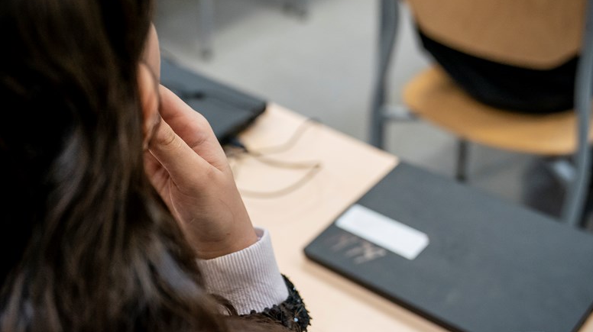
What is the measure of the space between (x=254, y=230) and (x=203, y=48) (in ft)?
6.39

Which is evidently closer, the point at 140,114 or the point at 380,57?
the point at 140,114

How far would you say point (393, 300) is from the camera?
888mm

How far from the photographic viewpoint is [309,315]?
825 millimetres

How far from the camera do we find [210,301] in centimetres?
58

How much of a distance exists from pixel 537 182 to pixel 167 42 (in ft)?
4.64

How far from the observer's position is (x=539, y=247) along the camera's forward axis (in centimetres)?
94

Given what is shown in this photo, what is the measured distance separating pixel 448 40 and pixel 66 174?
1208mm

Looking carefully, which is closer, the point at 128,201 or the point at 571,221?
the point at 128,201

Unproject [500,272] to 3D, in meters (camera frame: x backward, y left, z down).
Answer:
(-0.90, -0.24, 0.12)

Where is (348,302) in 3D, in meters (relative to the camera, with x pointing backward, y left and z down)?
(-0.90, -0.06, 0.16)

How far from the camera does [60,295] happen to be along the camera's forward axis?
50 centimetres

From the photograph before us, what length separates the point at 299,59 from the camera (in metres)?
2.66

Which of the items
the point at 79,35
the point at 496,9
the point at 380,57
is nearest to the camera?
the point at 79,35

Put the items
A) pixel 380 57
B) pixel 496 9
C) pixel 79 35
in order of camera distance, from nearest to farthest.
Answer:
pixel 79 35, pixel 496 9, pixel 380 57

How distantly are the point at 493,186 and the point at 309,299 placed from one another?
128 cm

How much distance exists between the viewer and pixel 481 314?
0.86m

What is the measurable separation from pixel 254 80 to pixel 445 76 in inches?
36.2

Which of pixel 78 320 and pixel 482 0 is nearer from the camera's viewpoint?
pixel 78 320

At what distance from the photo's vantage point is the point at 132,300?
0.52 m

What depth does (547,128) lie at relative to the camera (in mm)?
1576

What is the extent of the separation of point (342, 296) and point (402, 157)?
130cm

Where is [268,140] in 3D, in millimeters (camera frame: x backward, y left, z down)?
(-1148, 41, -38)
